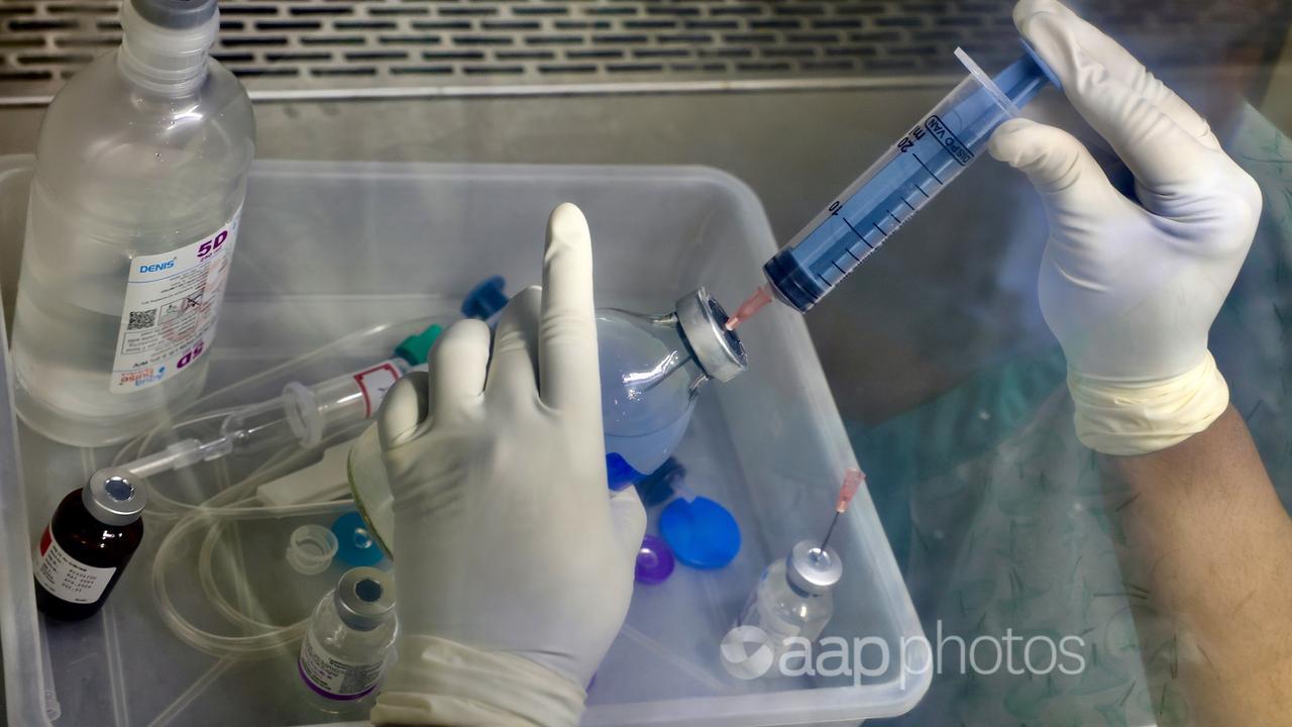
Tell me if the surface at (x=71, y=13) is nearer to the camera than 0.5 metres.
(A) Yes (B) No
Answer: (B) No
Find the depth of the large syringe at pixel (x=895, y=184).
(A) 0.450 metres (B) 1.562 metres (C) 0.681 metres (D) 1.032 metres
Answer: (C) 0.681 metres
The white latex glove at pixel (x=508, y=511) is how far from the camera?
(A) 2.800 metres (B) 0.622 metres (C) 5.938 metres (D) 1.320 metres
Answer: (B) 0.622 metres
